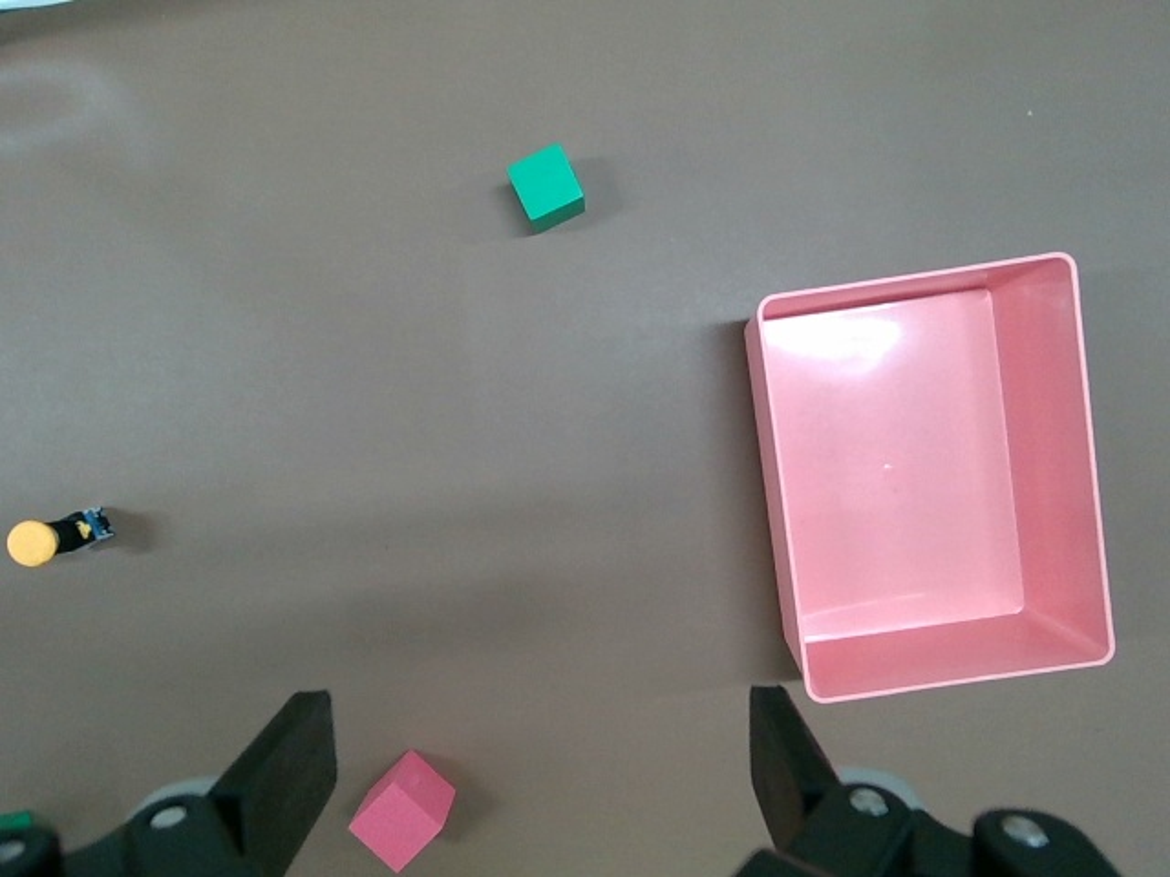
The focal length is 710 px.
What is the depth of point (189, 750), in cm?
66.8
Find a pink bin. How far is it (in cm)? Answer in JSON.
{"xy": [924, 424], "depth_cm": 63.2}
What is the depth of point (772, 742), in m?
0.129
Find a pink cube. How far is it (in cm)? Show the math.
Pixel: (404, 812)
Edge pixels: (375, 784), (433, 838)
Apparent span = √((433 - 375)² + (838 - 784)²) = 79 px
Actual span ≈ 6.7 cm
Depth = focal length · actual span / apparent span = 710 · 6.7 / 79 = 60.2 cm
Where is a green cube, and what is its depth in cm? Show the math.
Pixel: (542, 178)
Edge pixels: (532, 153), (562, 220)
Apparent span = √((562 - 532)² + (220 - 153)²) = 73 px
Actual span ≈ 5.8 cm
Depth = focal length · actual span / apparent span = 710 · 5.8 / 73 = 56.4 cm
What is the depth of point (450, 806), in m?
0.668
